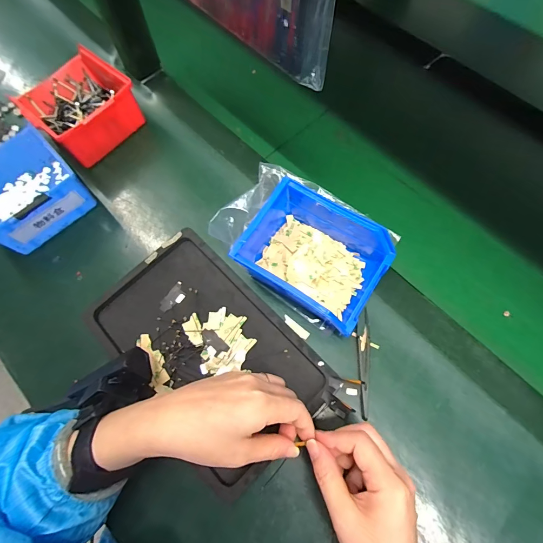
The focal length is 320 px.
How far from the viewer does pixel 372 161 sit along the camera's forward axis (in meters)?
0.455

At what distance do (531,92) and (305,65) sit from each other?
1.915 ft

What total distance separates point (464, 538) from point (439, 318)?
199 mm

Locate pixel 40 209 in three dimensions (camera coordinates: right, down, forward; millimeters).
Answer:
(-278, -75, 385)

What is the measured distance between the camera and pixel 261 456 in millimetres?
244

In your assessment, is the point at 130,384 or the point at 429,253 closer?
the point at 130,384

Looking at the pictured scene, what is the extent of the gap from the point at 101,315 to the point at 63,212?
0.156 metres

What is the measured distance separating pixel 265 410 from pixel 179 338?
0.149 m

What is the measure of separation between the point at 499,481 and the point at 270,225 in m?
0.336

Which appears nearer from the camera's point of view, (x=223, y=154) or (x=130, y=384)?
(x=130, y=384)

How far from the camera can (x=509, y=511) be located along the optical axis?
0.969 ft

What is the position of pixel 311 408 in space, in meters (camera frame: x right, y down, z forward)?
(0.039, 0.133, 0.311)

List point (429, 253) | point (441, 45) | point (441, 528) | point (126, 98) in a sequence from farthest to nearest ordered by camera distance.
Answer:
point (441, 45), point (126, 98), point (429, 253), point (441, 528)

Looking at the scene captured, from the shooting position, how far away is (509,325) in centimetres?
36.6

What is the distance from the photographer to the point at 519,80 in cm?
60.2

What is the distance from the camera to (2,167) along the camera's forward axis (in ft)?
1.581

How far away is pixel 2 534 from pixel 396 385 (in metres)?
0.338

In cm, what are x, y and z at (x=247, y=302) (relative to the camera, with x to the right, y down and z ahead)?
(-2.6, 3.4, 35.3)

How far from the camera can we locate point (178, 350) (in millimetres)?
343

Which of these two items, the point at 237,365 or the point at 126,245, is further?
the point at 126,245

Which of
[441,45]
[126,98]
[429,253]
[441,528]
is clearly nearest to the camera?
[441,528]

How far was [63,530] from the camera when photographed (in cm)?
24.3

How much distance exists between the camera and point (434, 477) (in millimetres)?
305
